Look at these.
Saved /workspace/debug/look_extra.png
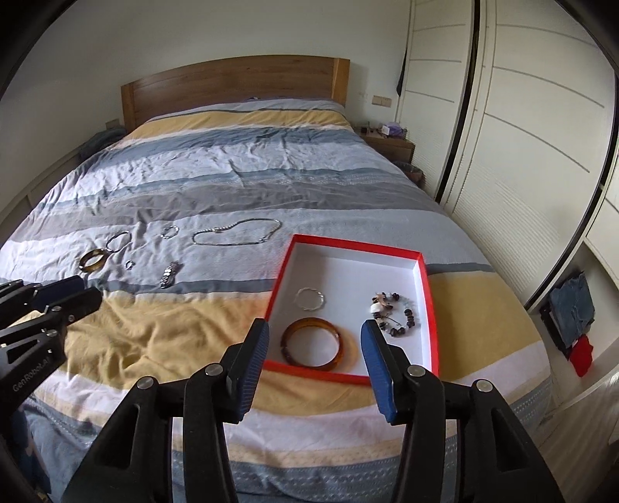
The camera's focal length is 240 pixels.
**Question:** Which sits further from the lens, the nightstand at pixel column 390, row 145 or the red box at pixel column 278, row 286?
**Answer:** the nightstand

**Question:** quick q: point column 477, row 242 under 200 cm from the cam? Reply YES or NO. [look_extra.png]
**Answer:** YES

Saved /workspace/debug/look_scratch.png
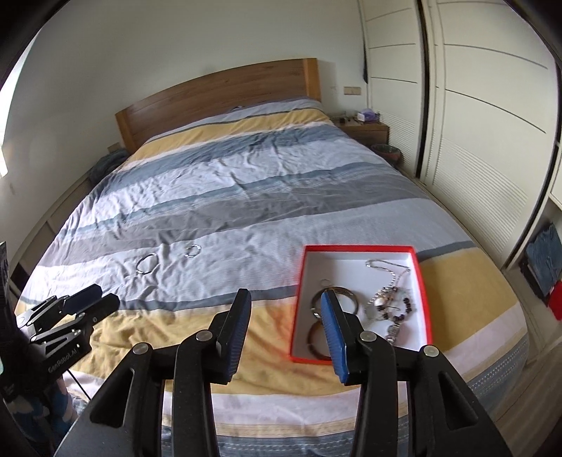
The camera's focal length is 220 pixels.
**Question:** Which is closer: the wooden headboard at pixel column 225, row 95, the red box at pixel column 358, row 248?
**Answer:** the red box

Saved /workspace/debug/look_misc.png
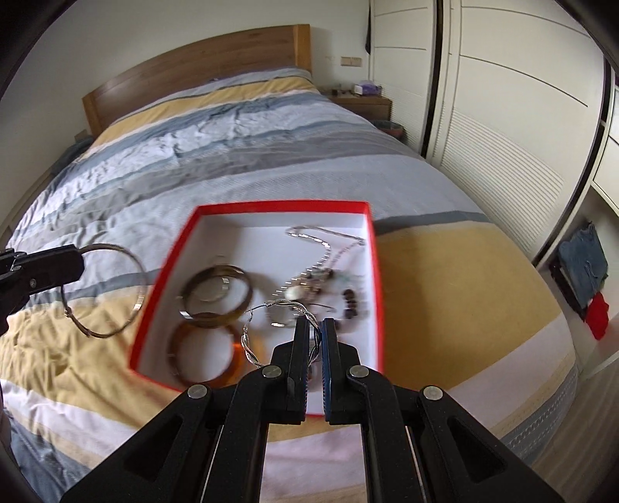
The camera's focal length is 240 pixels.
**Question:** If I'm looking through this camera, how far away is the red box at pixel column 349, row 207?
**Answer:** about 25.3 cm

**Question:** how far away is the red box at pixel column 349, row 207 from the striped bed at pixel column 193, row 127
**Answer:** about 77.9 cm

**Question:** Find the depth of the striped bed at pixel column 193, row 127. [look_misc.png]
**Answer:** about 68.8 cm

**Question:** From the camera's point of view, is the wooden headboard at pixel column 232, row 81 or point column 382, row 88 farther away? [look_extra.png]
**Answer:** point column 382, row 88

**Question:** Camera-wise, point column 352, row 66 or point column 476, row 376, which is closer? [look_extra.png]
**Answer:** point column 476, row 376

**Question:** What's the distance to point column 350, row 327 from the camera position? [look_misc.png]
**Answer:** about 19.9 cm

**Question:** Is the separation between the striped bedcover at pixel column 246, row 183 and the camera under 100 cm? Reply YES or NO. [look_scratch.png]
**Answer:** YES

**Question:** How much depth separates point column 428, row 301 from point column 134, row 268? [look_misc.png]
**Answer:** about 4.4 cm

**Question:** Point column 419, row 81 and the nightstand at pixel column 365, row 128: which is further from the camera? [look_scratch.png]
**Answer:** the nightstand at pixel column 365, row 128

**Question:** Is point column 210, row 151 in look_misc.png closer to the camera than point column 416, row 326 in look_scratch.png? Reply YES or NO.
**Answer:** NO

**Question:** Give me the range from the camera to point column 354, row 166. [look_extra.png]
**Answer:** about 73.0 cm

